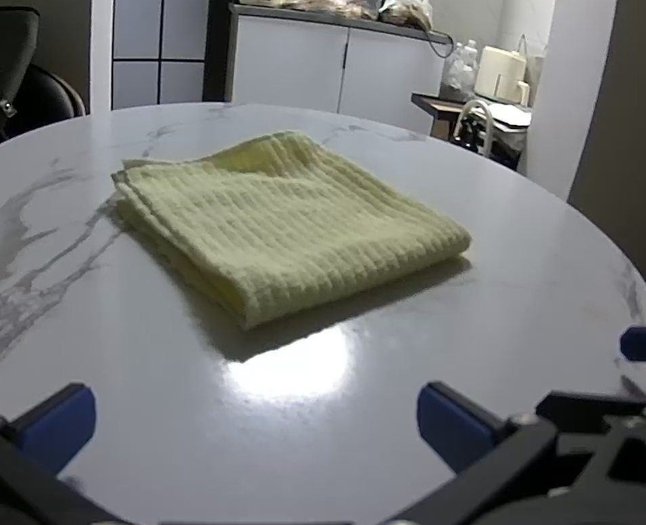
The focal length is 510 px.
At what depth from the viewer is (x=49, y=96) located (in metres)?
0.731

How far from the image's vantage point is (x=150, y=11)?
227.8 centimetres

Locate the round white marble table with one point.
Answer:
(105, 402)

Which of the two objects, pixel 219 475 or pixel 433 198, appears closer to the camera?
pixel 219 475

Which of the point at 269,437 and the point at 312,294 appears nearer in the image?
the point at 269,437

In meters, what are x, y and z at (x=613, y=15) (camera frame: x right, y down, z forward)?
(0.748, -0.607, 0.986)

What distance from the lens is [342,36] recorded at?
6.773 feet

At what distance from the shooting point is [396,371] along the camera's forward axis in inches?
8.63

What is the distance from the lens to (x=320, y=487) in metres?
0.159

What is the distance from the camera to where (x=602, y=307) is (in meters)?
0.304

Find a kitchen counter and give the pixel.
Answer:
(335,18)

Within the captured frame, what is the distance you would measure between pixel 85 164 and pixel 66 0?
0.615 metres

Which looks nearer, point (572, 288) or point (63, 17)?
point (572, 288)

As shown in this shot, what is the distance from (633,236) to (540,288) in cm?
133.4

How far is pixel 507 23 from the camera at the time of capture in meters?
2.561

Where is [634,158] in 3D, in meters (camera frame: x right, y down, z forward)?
(0.898, -0.292, 1.203)

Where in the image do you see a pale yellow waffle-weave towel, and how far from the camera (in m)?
(288, 226), 0.296 m

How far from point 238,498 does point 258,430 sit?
3.2 cm

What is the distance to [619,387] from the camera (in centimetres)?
23.1

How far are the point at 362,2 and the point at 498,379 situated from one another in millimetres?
2284
